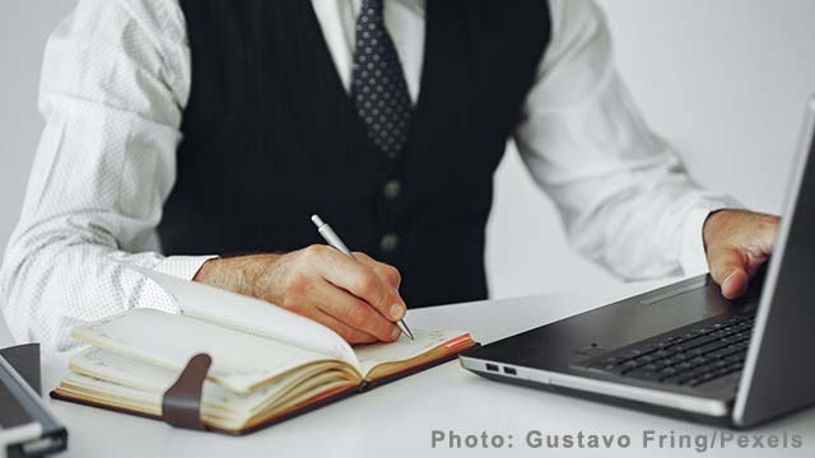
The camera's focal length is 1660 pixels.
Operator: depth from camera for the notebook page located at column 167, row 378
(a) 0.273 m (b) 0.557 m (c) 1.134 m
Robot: c
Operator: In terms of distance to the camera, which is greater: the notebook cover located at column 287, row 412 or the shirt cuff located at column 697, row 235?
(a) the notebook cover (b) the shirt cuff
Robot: b
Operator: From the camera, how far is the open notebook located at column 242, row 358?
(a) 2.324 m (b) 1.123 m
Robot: b
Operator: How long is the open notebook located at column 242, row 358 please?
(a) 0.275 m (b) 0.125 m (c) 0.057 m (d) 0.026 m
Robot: a
